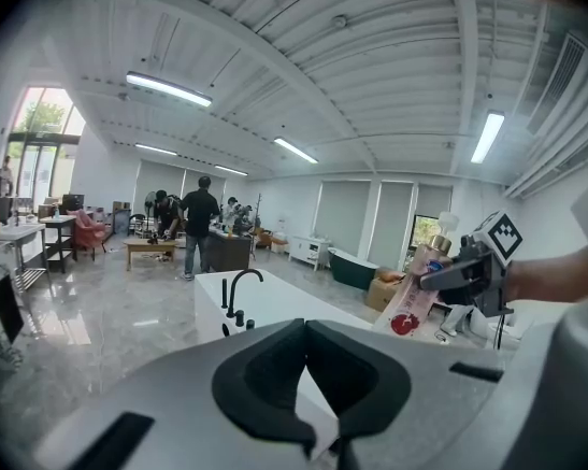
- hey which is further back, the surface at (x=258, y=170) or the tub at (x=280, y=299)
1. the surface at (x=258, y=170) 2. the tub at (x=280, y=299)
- 1
